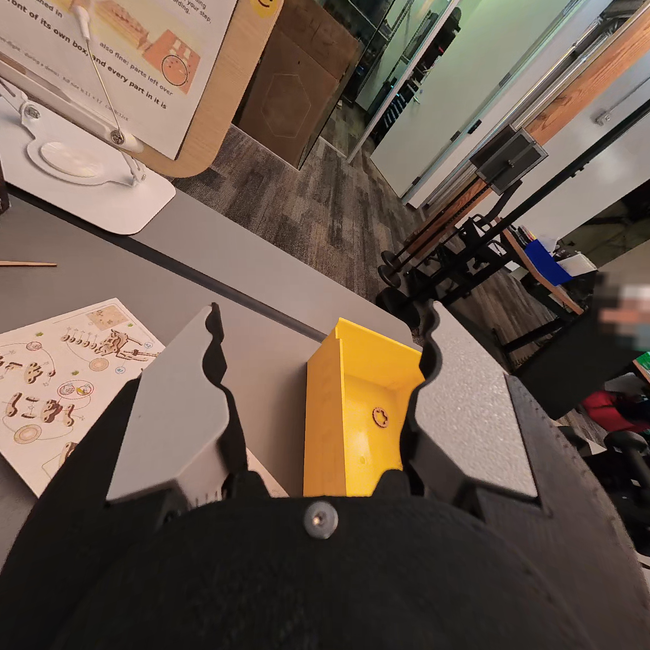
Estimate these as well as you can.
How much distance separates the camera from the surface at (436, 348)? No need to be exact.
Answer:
10 cm
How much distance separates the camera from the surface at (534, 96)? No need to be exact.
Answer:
337 cm
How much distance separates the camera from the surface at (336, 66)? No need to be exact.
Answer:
197 cm
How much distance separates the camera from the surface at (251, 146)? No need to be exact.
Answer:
229 cm
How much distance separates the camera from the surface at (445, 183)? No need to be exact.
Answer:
417 cm
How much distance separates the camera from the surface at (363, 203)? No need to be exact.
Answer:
304 cm
